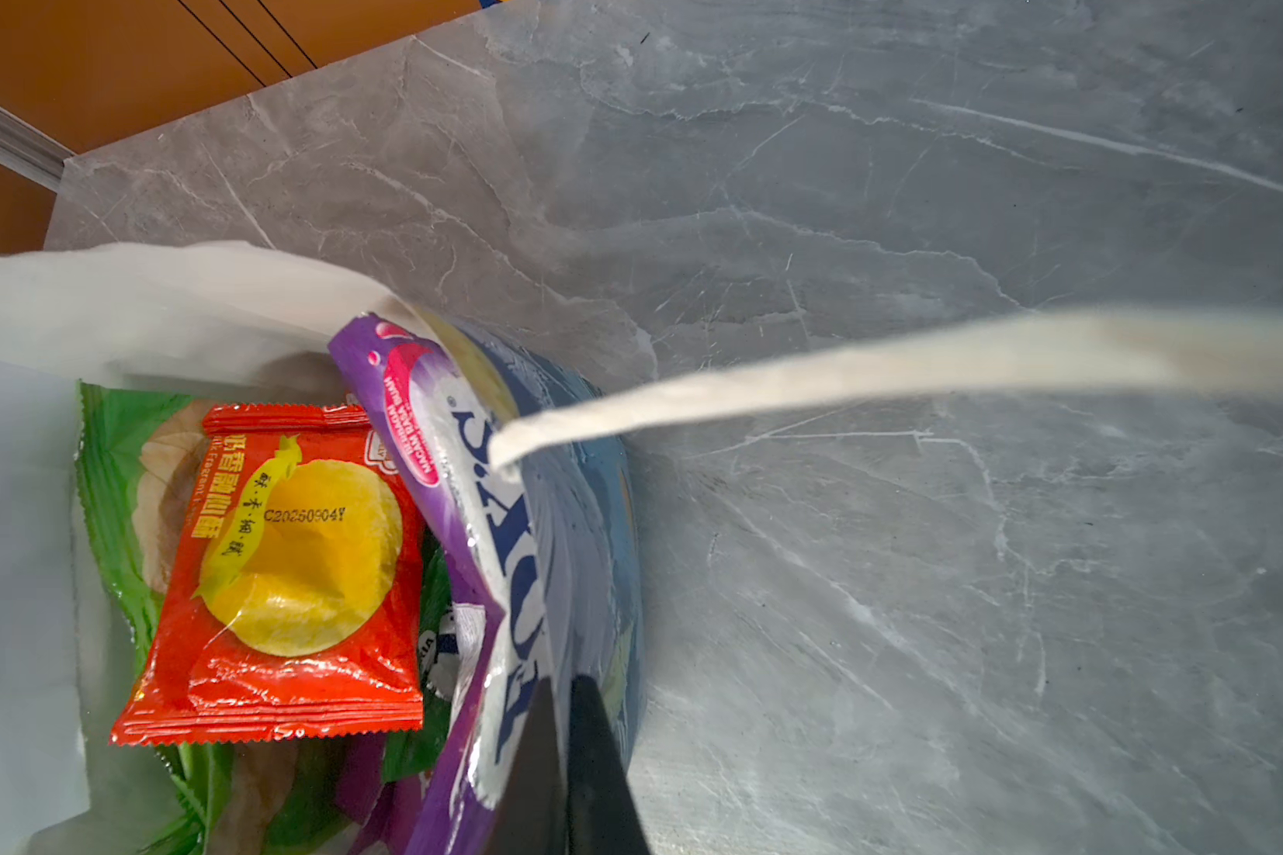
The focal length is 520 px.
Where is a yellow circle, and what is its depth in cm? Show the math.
Position in the image: (289, 576)
Opposite edges: (265, 530), (382, 601)
Span in the image = √((382 - 265)² + (601 - 530)²) = 137 px
Real span ≈ 4.6 cm
Distance from the camera = focal length × real span / span in the image = 520 × 4.6 / 137 = 17.5 cm
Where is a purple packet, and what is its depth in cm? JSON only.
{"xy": [476, 518], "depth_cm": 11.6}
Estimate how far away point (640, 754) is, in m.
0.304
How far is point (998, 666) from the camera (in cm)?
26.3
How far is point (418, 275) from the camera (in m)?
0.441
